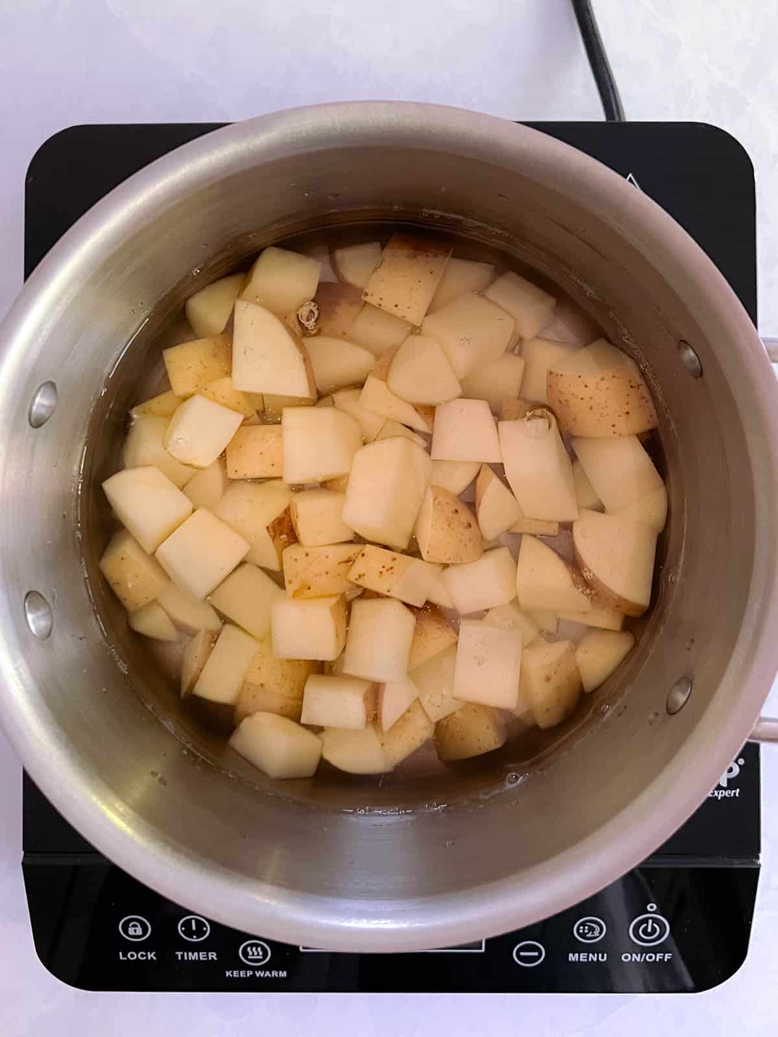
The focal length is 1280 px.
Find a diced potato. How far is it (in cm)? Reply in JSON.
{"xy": [539, 466], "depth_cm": 36.1}
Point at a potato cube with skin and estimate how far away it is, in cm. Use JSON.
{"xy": [386, 490], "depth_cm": 35.4}
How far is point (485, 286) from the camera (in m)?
0.362
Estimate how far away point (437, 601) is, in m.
0.364
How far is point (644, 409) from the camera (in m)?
0.361
